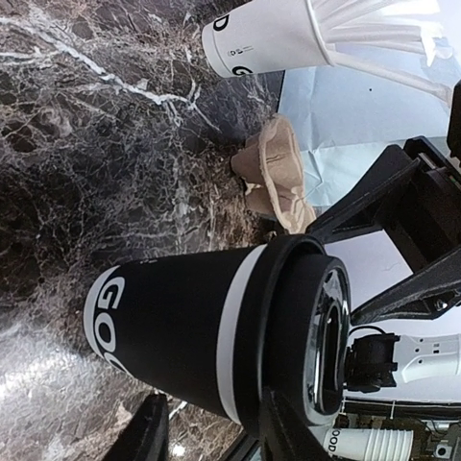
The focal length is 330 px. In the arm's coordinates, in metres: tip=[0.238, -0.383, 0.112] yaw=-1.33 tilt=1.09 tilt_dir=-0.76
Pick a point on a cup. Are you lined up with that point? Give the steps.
Cup: at (196, 336)
Going straight down, the gripper lands at: (46, 350)
Error right in the picture ≈ 0.013 m
Error up in the picture ≈ 0.018 m
Picture right, in the arm's axes = (cos(yaw), sin(yaw)) = (cos(-1.33), sin(-1.33)) = (0.238, -0.971)
Picture up, in the arm's axes = (-sin(yaw), cos(yaw)) = (0.971, 0.238)
Move = error right · picture right + error up · picture up = 0.013 · (0.238, -0.971) + 0.018 · (0.971, 0.238) = (0.021, -0.008) m
New position = tip + move = (0.238, -0.383) + (0.021, -0.008) = (0.259, -0.391) m
Distance to move = √(0.021² + (-0.008)²) = 0.022 m
Lined up (within 0.02 m)? 0.022 ≥ 0.02, so no
